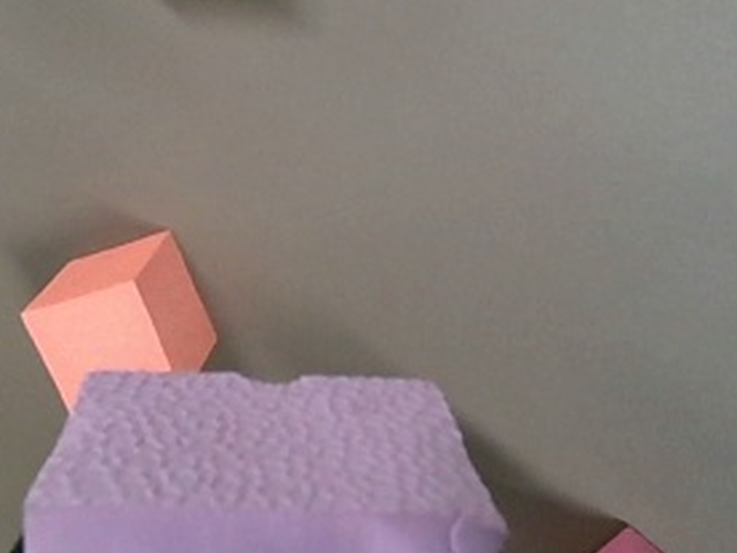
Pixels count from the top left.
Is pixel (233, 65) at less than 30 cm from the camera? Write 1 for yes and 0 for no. 0
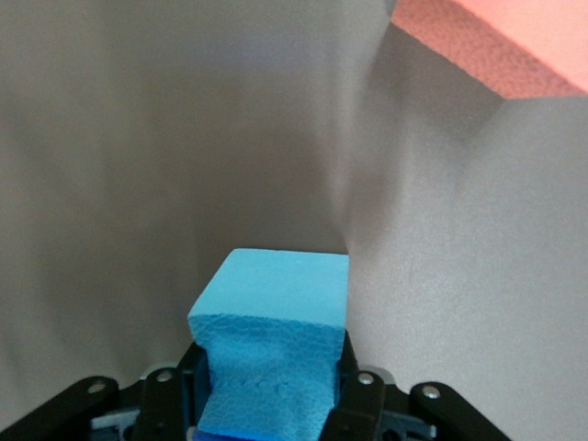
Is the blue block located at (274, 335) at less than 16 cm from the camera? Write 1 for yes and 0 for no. 1
